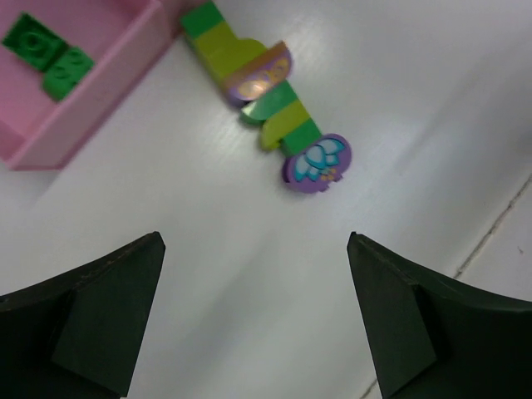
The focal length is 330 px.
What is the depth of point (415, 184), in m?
0.336
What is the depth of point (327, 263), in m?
0.328
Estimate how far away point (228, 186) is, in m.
0.305
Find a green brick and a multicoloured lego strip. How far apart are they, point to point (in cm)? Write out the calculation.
Green brick: pixel (69, 70), depth ≈ 25.6 cm
Multicoloured lego strip: pixel (250, 72), depth ≈ 27.1 cm
Difference across the image ≈ 14.3 cm
Depth difference = 27.1 − 25.6 = 1.5 cm
Distance = √(difference across the image² + depth difference²) = √(14.3² + 1.5²) = 14.4 cm
